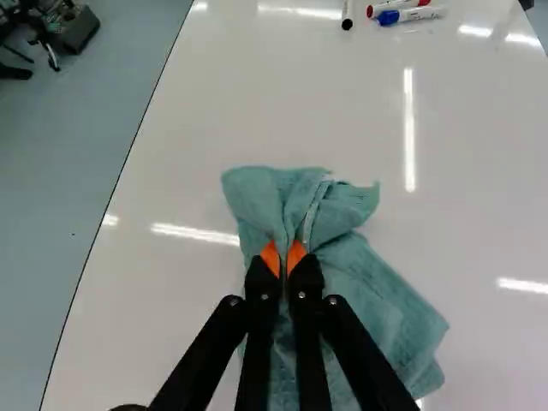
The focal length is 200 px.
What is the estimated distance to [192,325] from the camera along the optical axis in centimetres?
19.2

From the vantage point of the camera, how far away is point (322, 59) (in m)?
0.297

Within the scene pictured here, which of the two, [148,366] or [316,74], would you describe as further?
[316,74]

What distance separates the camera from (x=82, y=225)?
1037mm

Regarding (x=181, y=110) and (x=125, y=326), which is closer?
(x=125, y=326)

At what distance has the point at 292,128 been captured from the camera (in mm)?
260

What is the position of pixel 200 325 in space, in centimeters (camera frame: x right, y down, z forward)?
(-7.7, 10.6, 19.2)

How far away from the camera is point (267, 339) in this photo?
10.1 centimetres

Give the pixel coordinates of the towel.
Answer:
[376, 300]

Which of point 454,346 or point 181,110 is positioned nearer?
point 454,346

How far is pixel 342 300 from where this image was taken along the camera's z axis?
124mm

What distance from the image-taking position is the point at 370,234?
0.714ft

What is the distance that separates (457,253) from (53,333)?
1.483 m

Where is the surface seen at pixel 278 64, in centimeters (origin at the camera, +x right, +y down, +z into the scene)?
(-0.5, -21.6, 29.4)

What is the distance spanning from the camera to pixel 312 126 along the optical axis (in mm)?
261

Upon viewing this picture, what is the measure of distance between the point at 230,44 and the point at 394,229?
350mm

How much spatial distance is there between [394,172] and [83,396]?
38.5cm

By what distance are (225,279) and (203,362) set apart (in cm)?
11.6
